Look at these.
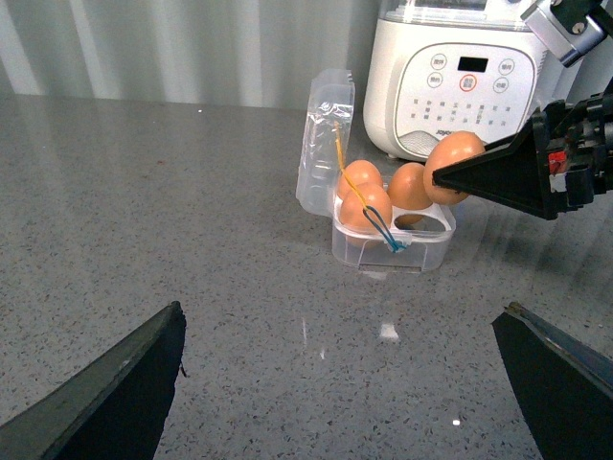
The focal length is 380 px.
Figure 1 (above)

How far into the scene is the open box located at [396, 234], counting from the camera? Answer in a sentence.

The open box located at [396, 234] sits 296 millimetres from the camera.

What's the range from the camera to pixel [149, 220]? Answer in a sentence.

The distance from the camera to pixel [149, 220] comes out to 364 millimetres.

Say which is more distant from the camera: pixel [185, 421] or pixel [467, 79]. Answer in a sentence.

Seen from the camera, of pixel [185, 421] and pixel [467, 79] the further one is pixel [467, 79].

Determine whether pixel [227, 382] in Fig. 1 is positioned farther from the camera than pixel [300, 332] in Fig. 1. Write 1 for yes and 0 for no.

0

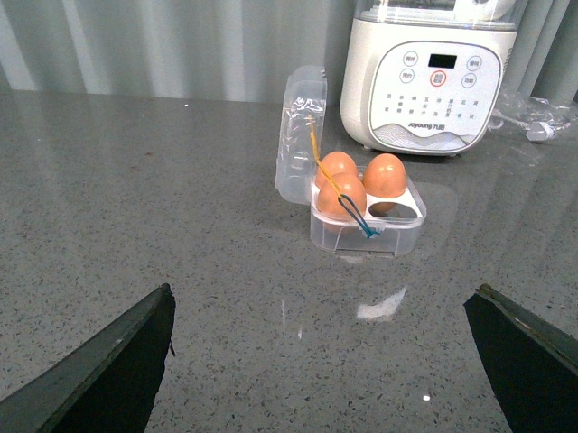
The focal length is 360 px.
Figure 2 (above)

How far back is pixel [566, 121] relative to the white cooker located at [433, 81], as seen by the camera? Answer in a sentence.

Along the optical axis, pixel [566, 121] is offset behind the white cooker located at [433, 81] by 167 millimetres.

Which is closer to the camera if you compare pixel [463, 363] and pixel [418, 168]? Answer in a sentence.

Between pixel [418, 168] and pixel [463, 363], the nearer to the camera turns out to be pixel [463, 363].

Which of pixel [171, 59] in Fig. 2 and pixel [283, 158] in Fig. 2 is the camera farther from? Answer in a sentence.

Comparing pixel [171, 59] in Fig. 2 with pixel [283, 158] in Fig. 2, the object at greater depth is pixel [171, 59] in Fig. 2.

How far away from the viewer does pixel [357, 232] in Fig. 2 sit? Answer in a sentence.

Pixel [357, 232] in Fig. 2 sits 302 millimetres from the camera.

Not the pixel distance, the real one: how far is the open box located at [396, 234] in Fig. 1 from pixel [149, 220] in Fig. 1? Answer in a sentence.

The distance separating the open box located at [396, 234] in Fig. 1 and pixel [149, 220] in Fig. 1 is roughly 230 millimetres.

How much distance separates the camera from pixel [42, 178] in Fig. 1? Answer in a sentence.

The distance from the camera to pixel [42, 178] in Fig. 1 comes out to 433 millimetres.

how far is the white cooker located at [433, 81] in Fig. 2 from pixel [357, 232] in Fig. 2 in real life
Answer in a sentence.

The straight-line distance between pixel [357, 232] in Fig. 2 and the white cooker located at [433, 81] in Fig. 2 is 248 millimetres.

